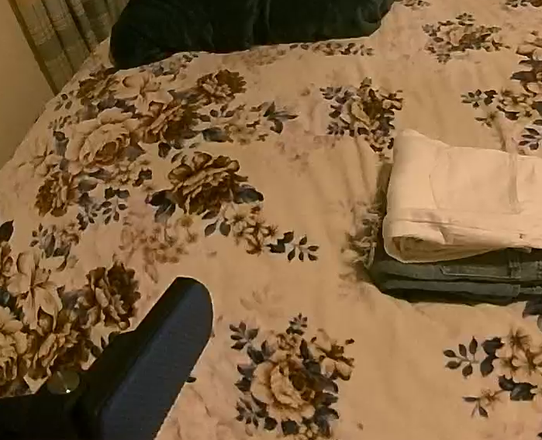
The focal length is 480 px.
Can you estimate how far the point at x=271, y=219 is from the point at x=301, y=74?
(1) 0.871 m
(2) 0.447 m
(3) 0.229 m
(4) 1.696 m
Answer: 2
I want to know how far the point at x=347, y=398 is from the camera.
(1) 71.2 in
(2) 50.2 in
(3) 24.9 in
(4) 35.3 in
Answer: 3
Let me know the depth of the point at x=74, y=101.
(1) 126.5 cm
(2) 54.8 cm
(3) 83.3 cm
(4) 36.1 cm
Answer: 1
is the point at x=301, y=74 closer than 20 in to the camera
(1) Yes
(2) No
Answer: 2
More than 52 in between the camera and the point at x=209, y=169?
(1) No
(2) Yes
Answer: 1
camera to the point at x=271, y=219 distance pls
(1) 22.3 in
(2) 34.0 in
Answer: 2
